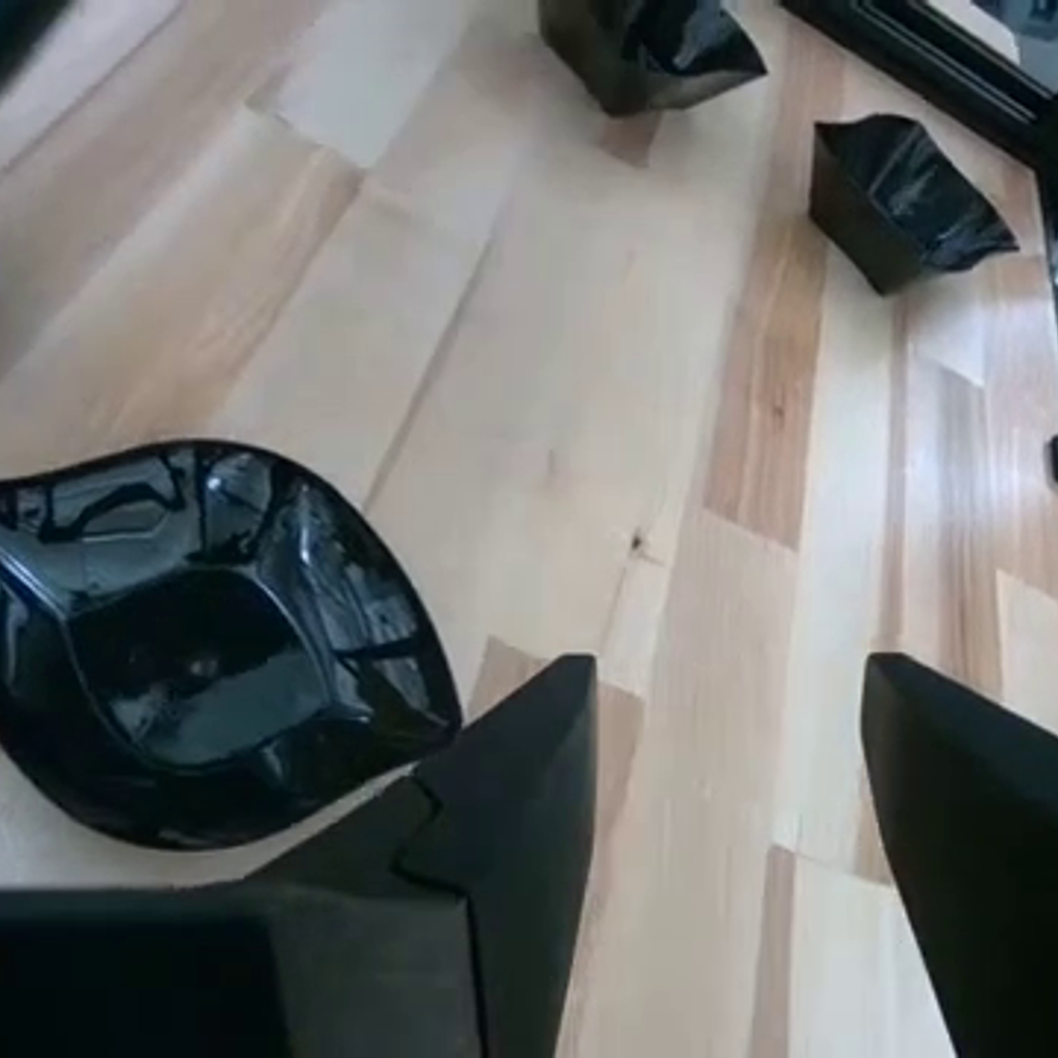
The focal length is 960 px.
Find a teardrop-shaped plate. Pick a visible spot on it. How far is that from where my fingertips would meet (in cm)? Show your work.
Where the fingertips would meet: pixel (738, 705), depth ≈ 11.0 cm
Teardrop-shaped plate: pixel (192, 633), depth ≈ 19.3 cm
Forward = object depth - fingertip depth = 19.3 - 11.0 = 8.3 cm
Right of the fingertips ≈ -10.3 cm
Down from the fingertips ≈ 0.0 cm
Straight-line distance = √(forward² + right² + down²) = √(8.3² + (-10.3)² + 0.0²) = 13.2 cm
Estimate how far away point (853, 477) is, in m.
0.354
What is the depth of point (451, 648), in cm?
24.5
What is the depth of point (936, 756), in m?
0.085
